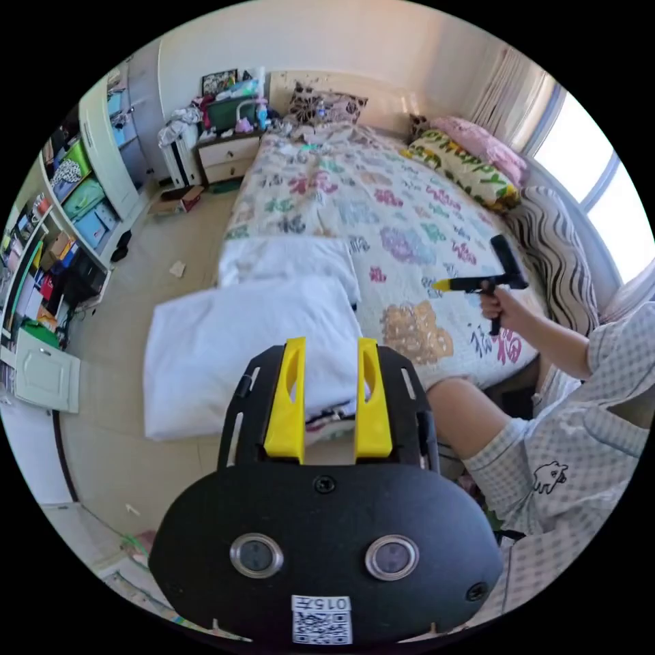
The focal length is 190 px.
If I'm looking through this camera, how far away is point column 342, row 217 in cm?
60 centimetres
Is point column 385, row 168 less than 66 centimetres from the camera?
No
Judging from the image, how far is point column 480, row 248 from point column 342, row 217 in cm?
70 centimetres
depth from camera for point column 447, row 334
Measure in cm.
52 centimetres
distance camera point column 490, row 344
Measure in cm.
53 centimetres
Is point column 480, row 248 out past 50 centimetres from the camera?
Yes
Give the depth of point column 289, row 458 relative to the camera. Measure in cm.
6 centimetres
